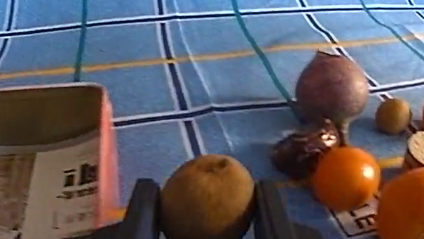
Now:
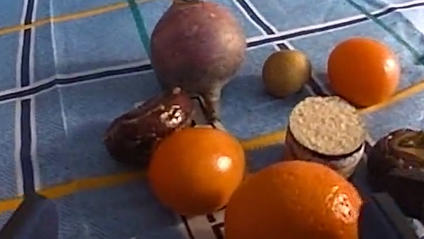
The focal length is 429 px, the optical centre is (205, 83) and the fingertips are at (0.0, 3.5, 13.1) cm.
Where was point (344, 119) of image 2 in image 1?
out of view
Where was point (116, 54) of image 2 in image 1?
[255, 92]
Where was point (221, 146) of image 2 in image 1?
[367, 160]
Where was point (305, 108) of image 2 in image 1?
[418, 139]
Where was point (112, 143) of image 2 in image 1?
[282, 157]
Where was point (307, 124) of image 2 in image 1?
[421, 149]
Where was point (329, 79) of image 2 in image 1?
[423, 123]
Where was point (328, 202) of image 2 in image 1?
out of view
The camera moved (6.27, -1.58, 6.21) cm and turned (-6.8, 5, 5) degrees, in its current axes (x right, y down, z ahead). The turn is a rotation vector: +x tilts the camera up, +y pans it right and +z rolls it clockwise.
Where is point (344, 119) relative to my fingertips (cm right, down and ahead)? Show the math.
Same point in image 1: out of view, so can't triangulate
Estimated depth: about 17.0 cm
Right of the camera: about 5.7 cm
Down from the camera: about 1.4 cm
Offset = (right, down, depth) - fingertips = (5.7, 1.4, 17.0) - (0.0, 3.5, 13.1) = (5.7, -2.1, 3.9) cm
Between the fingers? no
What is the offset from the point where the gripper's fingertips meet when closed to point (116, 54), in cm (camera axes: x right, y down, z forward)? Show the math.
Same point in image 1: (255, 92)
Lens distortion: small
Without the rotation = (255, 92) rotated by (6.8, -5, -5) degrees = (216, 38)
Disparity in x = 216 - 116 = 100 px
Pixels from centre = 216 - 205 = 11 px
Depth = (focal length * move right - pixels from centre * move ahead) / disparity = (429 * 6.27 - 11 * 6.21) / 100 = (2689.83 - 68.31) / 100 = 2621.52 / 100 = 26.2 cm
Right of the camera = (x - centre x) * depth / focal length = (116 - 205) * 26.2 / 429 = -5.4 cm
Down from the camera = (y - centre y) * depth / focal length = (54 - 83) * 26.2 / 429 = -1.8 cm
Offset = (right, down, depth) - fingertips = (-5.4, -1.8, 26.2) - (0.0, 3.5, 13.1) = (-5.4, -5.3, 13.1) cm
Between the fingers? no
